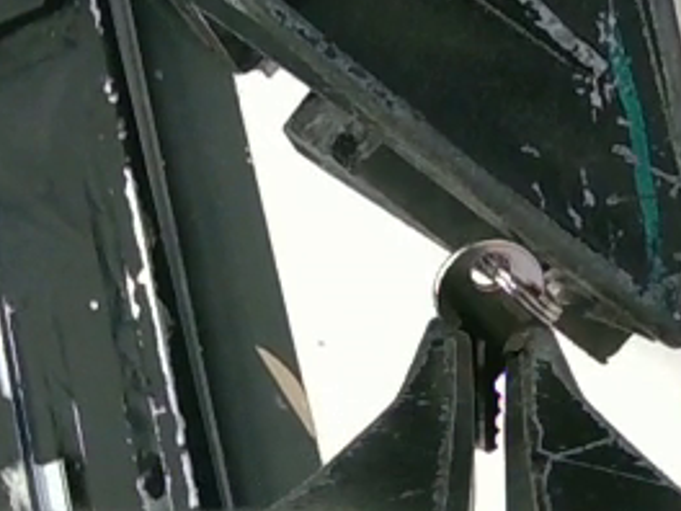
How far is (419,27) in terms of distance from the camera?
0.13 meters

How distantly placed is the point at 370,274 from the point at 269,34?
0.696 ft

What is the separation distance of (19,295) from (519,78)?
0.29 m

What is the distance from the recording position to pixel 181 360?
0.35 meters

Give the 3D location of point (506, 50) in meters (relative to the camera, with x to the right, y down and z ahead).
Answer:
(0.021, -0.026, 0.126)

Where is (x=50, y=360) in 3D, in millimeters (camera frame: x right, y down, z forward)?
(-98, 36, 370)

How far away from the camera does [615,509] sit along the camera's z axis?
78 mm

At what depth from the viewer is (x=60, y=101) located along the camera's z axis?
1.233 feet

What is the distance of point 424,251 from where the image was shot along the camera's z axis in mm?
319

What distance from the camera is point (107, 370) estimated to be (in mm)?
362

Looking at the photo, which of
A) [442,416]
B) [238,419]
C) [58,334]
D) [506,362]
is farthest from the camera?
[58,334]

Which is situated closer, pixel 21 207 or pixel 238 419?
pixel 238 419

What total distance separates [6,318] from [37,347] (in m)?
0.02

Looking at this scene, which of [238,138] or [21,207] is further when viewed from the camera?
[21,207]

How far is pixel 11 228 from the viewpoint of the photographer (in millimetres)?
380

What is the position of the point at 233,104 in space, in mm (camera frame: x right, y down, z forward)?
(-36, -52, 355)

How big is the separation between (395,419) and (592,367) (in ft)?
0.67

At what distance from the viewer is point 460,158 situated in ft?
0.40

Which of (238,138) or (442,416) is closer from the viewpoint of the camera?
(442,416)

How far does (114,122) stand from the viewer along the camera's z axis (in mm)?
367

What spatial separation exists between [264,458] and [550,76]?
9.34 inches

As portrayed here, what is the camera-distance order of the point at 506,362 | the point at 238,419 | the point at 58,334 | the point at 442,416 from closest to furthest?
the point at 442,416
the point at 506,362
the point at 238,419
the point at 58,334

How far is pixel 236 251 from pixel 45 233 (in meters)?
0.07
